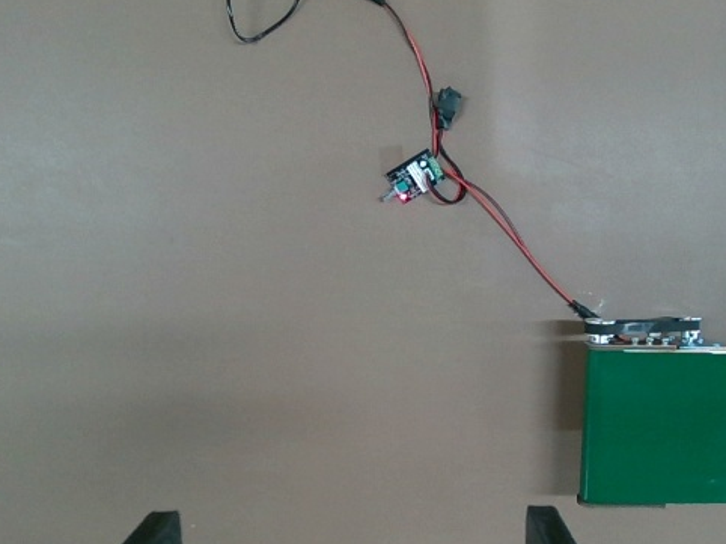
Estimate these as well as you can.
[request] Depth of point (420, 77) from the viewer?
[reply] 584 millimeters
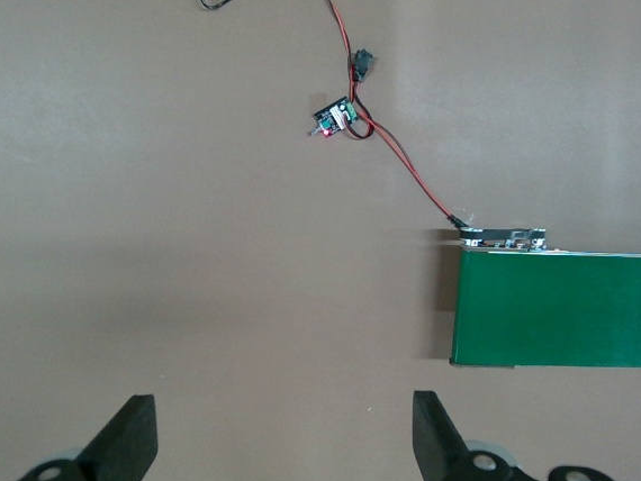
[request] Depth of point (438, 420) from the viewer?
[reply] 126 millimeters
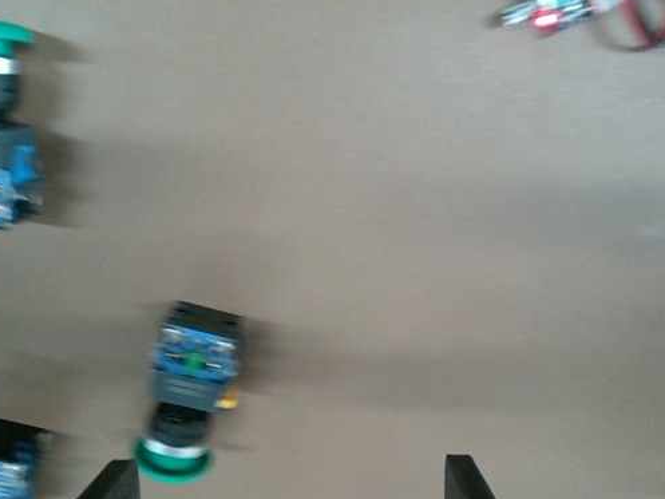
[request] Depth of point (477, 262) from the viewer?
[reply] 255 millimeters
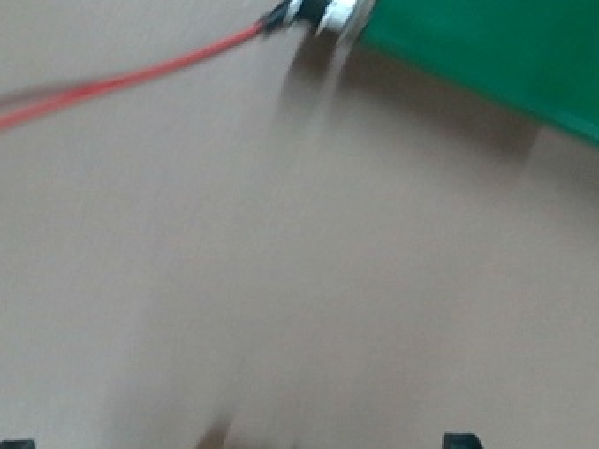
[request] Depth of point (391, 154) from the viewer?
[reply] 315 millimeters
